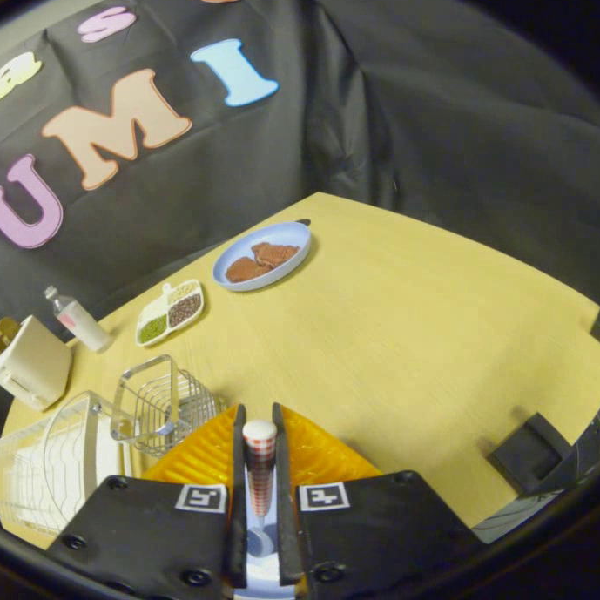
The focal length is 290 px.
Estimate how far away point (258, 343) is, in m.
0.370
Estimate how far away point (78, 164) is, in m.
0.648
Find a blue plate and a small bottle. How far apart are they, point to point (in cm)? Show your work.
Blue plate: pixel (284, 232), depth: about 56.8 cm
Small bottle: pixel (70, 313), depth: about 52.3 cm
Difference in the image plane: about 49.8 cm
Depth difference = 56.8 - 52.3 = 4.5 cm
Total distance = sqrt(difference in the image plane^2 + depth difference^2) = sqrt(49.8^2 + 4.5^2) = 50.0 cm
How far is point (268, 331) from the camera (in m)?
0.379
